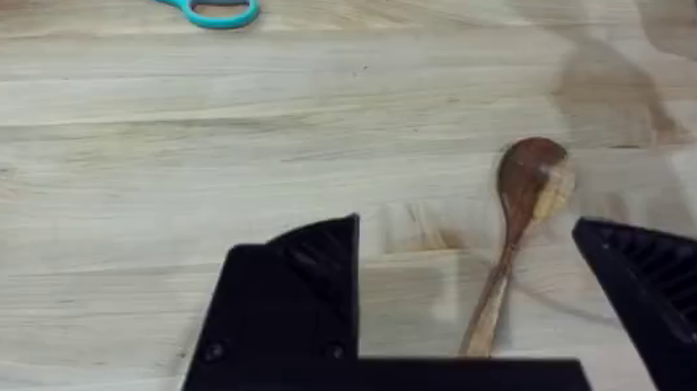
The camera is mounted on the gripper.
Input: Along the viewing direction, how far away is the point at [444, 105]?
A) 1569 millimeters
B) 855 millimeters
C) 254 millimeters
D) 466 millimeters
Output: D) 466 millimeters
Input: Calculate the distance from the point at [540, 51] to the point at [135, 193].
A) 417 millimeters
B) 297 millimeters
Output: A) 417 millimeters
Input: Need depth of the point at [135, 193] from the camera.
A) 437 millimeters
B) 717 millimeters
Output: A) 437 millimeters
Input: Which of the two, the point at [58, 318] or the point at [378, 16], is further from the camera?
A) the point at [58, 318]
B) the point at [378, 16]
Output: B) the point at [378, 16]
